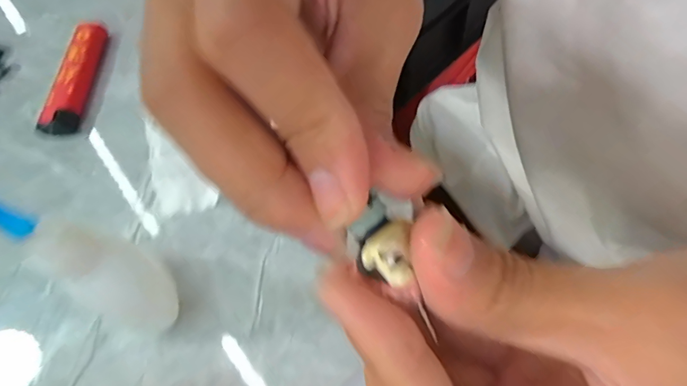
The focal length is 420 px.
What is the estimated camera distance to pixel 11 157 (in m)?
0.22

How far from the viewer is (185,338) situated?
164 mm

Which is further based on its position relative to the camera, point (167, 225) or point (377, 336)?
point (167, 225)

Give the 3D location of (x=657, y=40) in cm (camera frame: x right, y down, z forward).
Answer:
(11.9, -5.8, 15.8)

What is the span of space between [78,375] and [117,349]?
0.054 feet

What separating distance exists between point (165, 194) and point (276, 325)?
3.25 inches

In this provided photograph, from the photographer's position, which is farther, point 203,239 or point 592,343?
point 203,239

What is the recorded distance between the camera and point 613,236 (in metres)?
0.23

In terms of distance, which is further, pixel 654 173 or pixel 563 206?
pixel 563 206

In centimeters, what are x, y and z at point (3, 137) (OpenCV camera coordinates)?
(-18.3, -3.0, 22.4)

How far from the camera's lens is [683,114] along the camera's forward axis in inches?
6.39

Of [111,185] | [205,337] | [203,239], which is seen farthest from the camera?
[111,185]

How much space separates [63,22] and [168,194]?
0.17 metres

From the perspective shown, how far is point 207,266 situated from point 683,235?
210 mm

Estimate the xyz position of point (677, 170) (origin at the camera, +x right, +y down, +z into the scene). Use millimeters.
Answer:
(140, -9, 174)

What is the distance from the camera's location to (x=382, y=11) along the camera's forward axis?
0.10 m

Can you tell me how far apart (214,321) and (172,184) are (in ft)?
0.23

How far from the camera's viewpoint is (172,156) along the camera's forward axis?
0.20 m

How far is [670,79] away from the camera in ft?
0.53

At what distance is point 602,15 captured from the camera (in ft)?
0.56

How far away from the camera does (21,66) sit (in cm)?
25.5

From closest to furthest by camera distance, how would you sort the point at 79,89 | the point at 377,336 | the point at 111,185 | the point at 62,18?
the point at 377,336 < the point at 111,185 < the point at 79,89 < the point at 62,18

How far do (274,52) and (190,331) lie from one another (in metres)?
0.13
